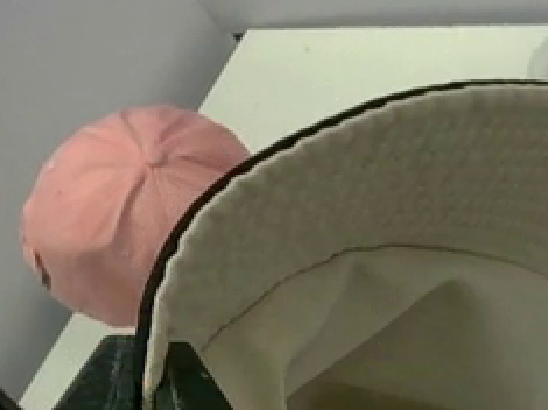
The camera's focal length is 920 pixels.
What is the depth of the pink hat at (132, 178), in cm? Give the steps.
Physical span ≈ 16.0 cm
Opposite edges: (54, 293), (179, 111)
Apparent span = √((179 − 54)² + (293 − 111)²) = 221 px
Depth = focal length × physical span ÷ apparent span = 920 × 16.0 ÷ 221 = 66.6 cm
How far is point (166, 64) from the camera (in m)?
1.042
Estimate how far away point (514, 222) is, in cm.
17.0
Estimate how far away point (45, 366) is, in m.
0.947
